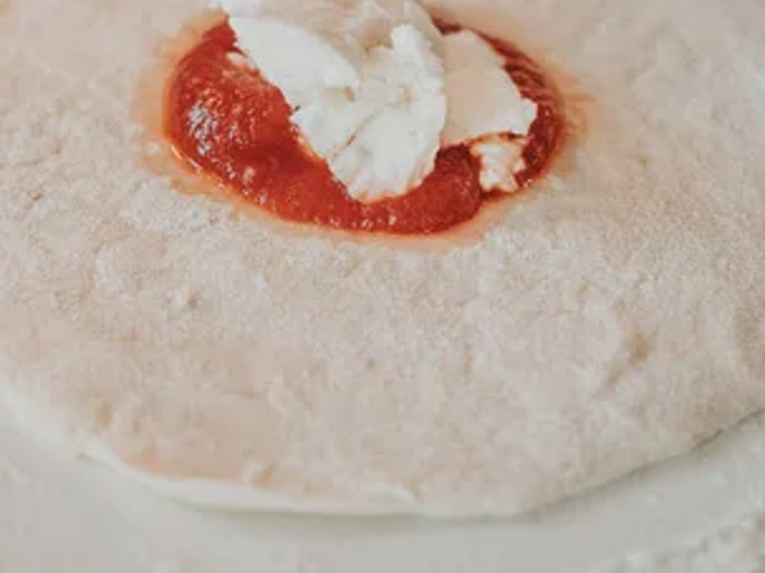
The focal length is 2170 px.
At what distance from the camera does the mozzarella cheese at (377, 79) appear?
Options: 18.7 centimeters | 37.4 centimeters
37.4 centimeters
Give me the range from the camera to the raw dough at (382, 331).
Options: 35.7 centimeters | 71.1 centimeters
35.7 centimeters
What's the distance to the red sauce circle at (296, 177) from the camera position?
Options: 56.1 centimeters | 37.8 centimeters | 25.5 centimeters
37.8 centimeters
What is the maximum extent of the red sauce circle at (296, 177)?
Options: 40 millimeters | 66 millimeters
66 millimeters
